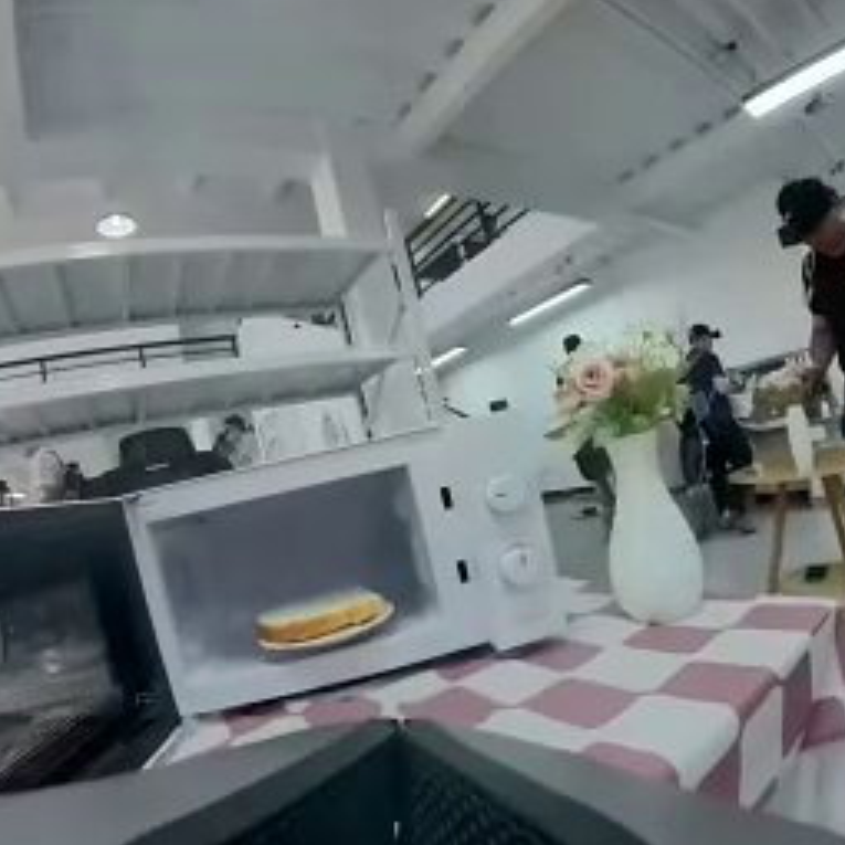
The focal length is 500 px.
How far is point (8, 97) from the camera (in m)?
1.27
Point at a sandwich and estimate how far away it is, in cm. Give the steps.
Position in the image: (323, 621)
Edges: (261, 635), (378, 600)
Apparent span = √((378 - 261)² + (635 - 600)²) = 122 px
Physical span ≈ 13.0 cm
Depth = focal length × physical span / apparent span = 500 × 13.0 / 122 = 53.3 cm
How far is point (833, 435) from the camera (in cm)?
148.8
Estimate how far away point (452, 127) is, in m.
2.49
